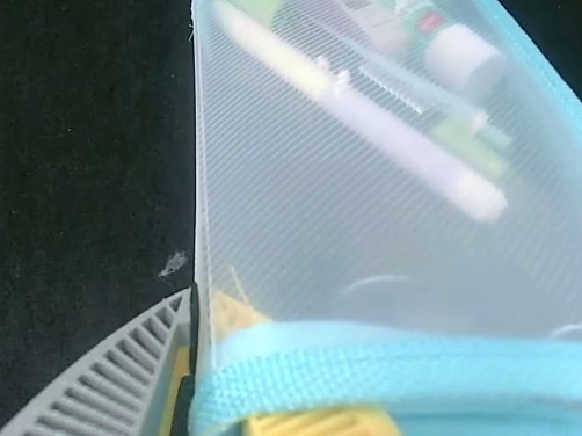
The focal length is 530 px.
The point at (74,179): how much farther than the point at (142,426)?
(A) 8.5 centimetres
(B) 14.4 centimetres
Answer: (B) 14.4 centimetres
how far away is the point at (286,369) from the point at (142,426)
(A) 1.4 centimetres
(B) 5.3 centimetres
(C) 0.7 centimetres
(D) 2.7 centimetres
Answer: (D) 2.7 centimetres
Determine whether the point at (286,369) is positioned at a distance of less than 20 centimetres from the camera.
(A) Yes
(B) No
Answer: (A) Yes
